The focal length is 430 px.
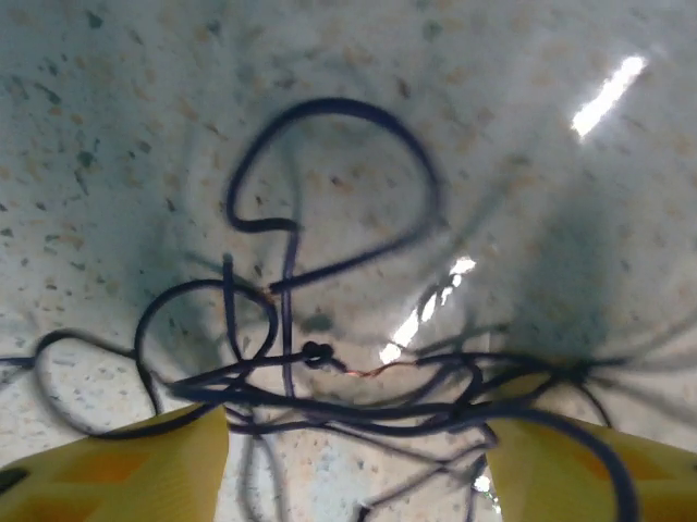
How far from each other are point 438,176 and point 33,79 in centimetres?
6.3

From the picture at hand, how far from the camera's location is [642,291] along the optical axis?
7.3 cm

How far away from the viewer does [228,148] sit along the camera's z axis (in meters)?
0.07

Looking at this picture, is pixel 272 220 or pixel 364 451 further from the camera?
pixel 364 451

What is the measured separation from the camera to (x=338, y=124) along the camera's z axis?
62 millimetres

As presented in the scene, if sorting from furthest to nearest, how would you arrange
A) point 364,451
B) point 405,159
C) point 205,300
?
point 364,451 > point 205,300 > point 405,159

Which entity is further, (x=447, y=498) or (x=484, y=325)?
(x=447, y=498)

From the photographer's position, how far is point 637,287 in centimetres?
7.3

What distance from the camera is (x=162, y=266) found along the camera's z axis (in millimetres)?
82

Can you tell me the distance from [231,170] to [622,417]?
96mm

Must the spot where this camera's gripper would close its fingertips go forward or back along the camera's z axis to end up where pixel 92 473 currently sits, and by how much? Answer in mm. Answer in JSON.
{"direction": "back", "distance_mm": 23}

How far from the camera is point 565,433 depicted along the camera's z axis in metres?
0.07

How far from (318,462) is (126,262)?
0.243 feet

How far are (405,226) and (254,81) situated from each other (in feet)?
0.10

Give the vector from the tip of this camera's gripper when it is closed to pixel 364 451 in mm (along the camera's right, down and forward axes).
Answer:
(2, 15, 19)

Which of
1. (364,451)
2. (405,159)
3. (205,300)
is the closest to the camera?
(405,159)

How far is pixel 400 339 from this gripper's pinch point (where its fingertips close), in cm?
2.2

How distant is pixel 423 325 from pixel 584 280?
30 mm

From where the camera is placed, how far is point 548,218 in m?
0.07

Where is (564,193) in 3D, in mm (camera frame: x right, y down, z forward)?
(33, -11, 64)

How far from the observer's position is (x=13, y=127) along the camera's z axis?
0.07 metres

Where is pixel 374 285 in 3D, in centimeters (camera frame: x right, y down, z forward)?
(0.4, 0.4, 7.9)

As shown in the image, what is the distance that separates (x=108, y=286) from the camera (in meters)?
0.09

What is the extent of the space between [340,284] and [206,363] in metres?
0.04

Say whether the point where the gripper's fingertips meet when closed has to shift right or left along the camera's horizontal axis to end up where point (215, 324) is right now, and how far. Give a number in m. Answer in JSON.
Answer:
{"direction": "left", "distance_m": 0.030}

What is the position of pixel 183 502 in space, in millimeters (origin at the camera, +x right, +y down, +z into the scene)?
(-28, 41, 72)

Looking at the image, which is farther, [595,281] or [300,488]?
[300,488]
